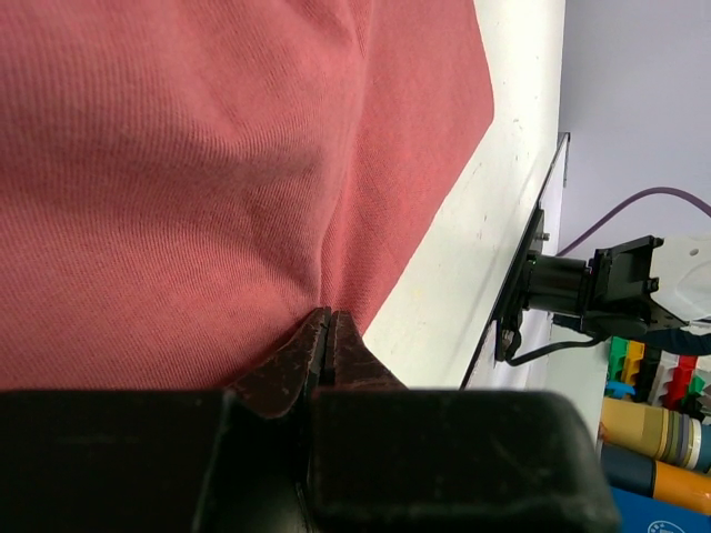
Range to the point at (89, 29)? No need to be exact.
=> about 0.06 m
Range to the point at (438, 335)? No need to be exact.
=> about 0.28 m
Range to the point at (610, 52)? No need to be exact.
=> about 0.56 m
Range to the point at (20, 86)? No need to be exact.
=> about 0.06 m
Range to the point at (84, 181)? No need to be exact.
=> about 0.07 m
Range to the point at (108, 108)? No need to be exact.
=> about 0.06 m
